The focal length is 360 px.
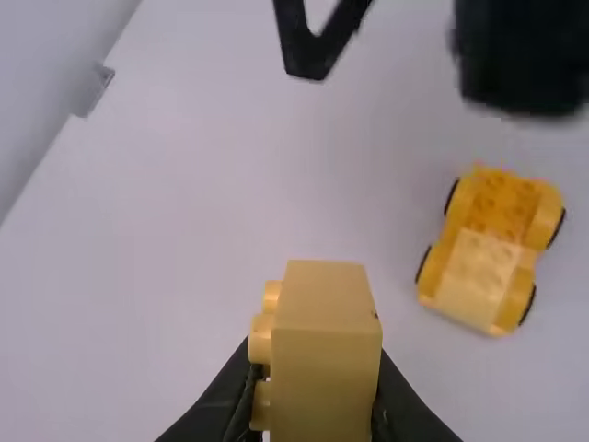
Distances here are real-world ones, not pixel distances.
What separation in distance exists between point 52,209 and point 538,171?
43.8 centimetres

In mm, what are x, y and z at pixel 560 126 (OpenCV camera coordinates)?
(171, -65, 235)

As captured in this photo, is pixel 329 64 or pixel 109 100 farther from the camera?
pixel 109 100

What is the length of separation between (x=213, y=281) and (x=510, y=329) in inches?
8.08

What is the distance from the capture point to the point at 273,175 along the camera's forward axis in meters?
0.296

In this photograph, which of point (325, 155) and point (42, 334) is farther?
point (42, 334)

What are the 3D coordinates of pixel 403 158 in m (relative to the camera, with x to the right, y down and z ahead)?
(0.074, -0.048, 0.264)

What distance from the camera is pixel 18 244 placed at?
1.227ft

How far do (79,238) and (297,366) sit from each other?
35.8 cm

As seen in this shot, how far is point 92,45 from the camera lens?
0.433 m

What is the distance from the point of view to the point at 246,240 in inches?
11.26

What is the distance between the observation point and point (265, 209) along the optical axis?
0.289 metres

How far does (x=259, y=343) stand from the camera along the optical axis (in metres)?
0.065

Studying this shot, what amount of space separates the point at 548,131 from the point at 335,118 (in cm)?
15.0

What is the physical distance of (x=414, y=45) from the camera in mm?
289

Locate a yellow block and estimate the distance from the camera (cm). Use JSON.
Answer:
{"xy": [326, 308], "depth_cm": 6.7}

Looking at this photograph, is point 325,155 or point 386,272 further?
point 325,155

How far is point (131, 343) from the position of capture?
292mm
